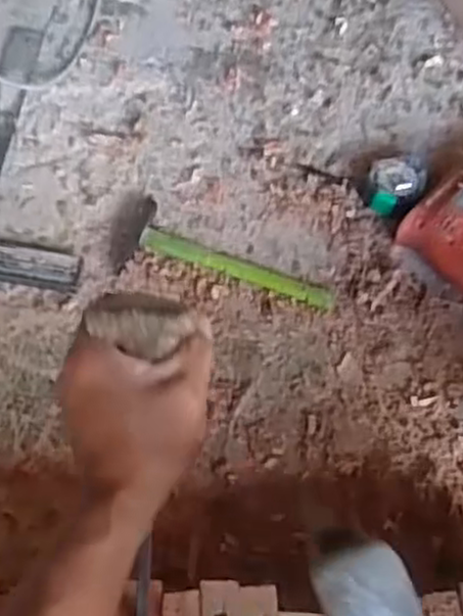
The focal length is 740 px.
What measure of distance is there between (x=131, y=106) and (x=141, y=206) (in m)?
0.14

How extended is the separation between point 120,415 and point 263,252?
0.48 meters

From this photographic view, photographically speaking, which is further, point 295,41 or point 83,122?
point 295,41

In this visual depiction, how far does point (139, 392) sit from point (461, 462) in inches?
18.13

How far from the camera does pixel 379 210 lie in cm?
86.2

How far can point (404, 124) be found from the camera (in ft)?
3.10

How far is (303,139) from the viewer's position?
92.2cm

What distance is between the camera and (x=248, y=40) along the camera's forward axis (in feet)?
3.29

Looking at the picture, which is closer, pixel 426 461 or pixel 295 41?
pixel 426 461

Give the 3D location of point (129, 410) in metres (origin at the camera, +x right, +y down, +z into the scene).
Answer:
(-0.055, 0.056, 0.388)

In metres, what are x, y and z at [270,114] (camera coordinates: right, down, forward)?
(0.043, -0.223, 0.935)

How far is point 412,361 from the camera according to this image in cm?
79.2

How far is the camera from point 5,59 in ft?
3.09

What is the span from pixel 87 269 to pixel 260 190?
0.722 ft

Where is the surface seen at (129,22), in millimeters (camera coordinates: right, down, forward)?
(-132, -350, 992)

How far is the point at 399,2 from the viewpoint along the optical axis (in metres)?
1.07

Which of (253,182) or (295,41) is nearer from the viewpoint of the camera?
(253,182)

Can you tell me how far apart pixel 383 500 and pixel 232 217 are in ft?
1.17

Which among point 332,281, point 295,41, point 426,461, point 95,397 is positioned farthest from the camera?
point 295,41

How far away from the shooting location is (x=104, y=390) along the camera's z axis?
391 mm

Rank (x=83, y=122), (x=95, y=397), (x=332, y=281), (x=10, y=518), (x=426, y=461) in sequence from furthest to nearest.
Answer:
1. (x=83, y=122)
2. (x=332, y=281)
3. (x=426, y=461)
4. (x=10, y=518)
5. (x=95, y=397)

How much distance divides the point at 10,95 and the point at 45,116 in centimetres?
5.2

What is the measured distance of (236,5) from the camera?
3.403 ft
